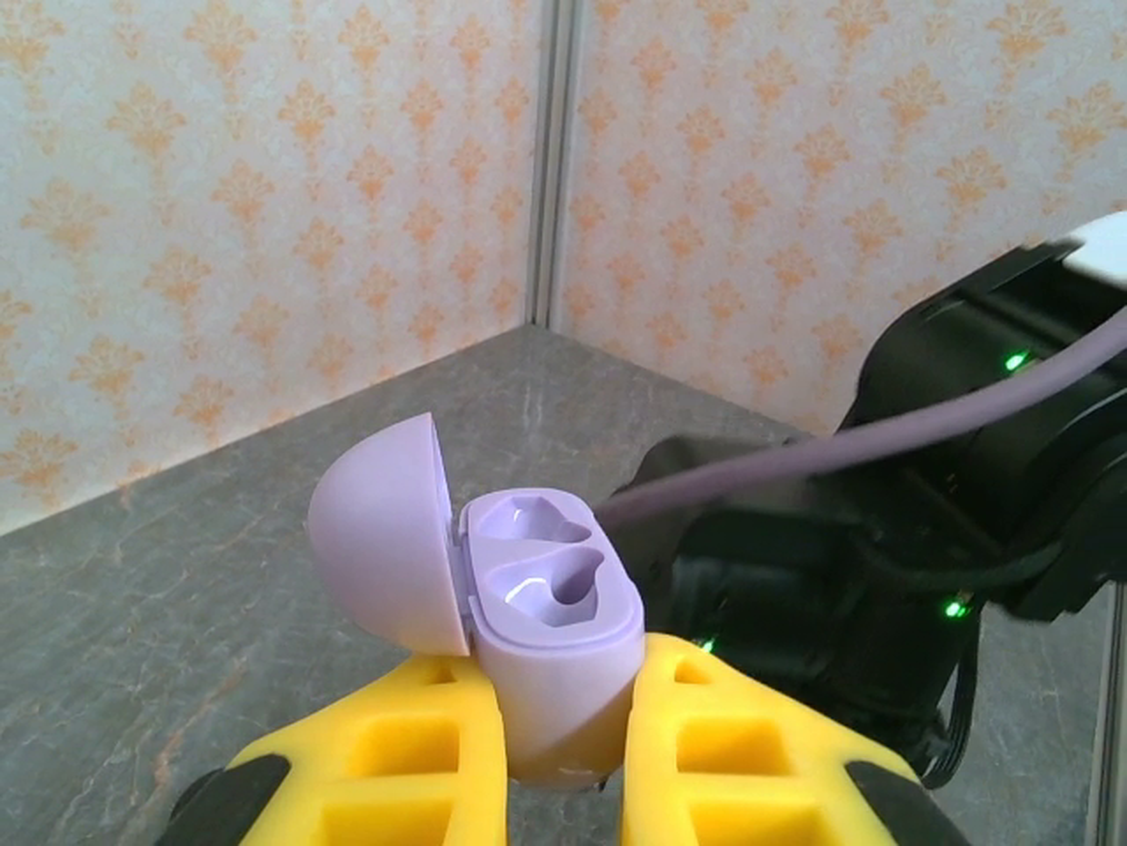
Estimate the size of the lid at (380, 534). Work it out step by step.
Actual size ≈ 2.4 cm
Opposite edges: (369, 437), (394, 642)
Apparent size = √((394 - 369)² + (642 - 437)²) = 207 px
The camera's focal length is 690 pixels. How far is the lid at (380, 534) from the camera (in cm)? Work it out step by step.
Depth = focal length · actual size / apparent size = 690 · 2.4 / 207 = 8.0 cm
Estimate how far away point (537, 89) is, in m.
0.859
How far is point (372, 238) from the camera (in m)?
0.748
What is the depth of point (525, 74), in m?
0.833
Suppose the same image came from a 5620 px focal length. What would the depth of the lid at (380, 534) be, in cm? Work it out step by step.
Depth = focal length · actual size / apparent size = 5620 · 2.4 / 207 = 65.2 cm
